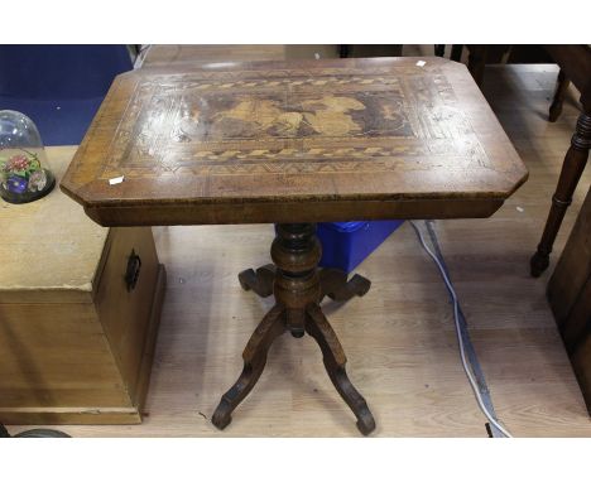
Q: i wonder if the wooden table @ column 293, row 168 is wider than 0.4 metres
Return JSON.
A: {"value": true}
Q: What would you say the width of the carved leg foot @ column 339, row 367 is? (Unit: m) Return JSON.
A: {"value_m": 0.05}
Q: How far apart are the carved leg foot @ column 339, row 367 and the table pedestal base @ column 297, row 317 in real space, point to point? (Unit: m) Return JSON.
A: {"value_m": 0.16}
Q: What's the as-the-crow-flies distance from the blue plastic crate @ column 351, row 241 to the wooden table @ column 293, row 168? (Unit: m) Return JSON.
A: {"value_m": 0.74}
